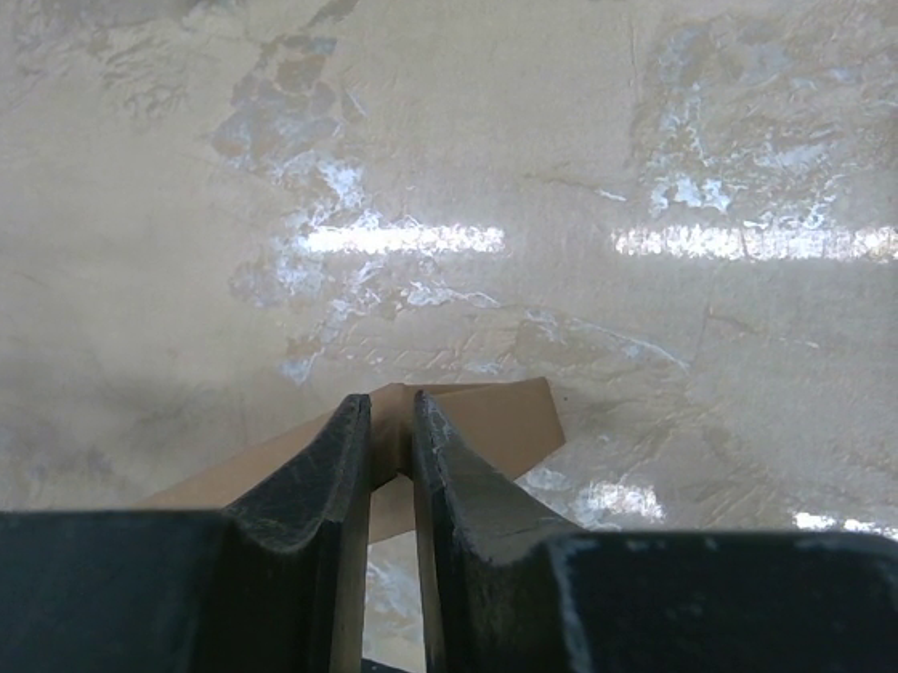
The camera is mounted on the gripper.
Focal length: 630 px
(1) Is the plain brown corrugated-cardboard paper box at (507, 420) within a radius of 2.5 in around the gripper fingertips?
Options: No | Yes
Solution: No
